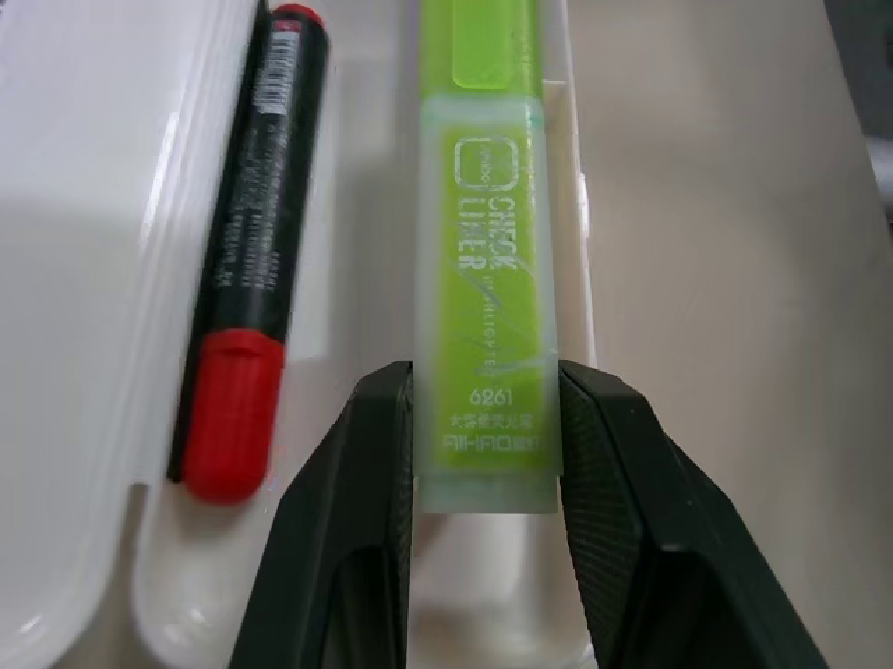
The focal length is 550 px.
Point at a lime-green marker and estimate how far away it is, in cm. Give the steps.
Location: (490, 251)
Opposite edges: (417, 257), (551, 257)
Span in pixels = 551 - 417 = 134 px
Real span ≈ 2.4 cm
Depth = focal length * real span / span in pixels = 550 * 2.4 / 134 = 9.9 cm
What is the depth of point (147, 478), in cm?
11.9
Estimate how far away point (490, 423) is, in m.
0.090
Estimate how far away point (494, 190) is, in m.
0.099
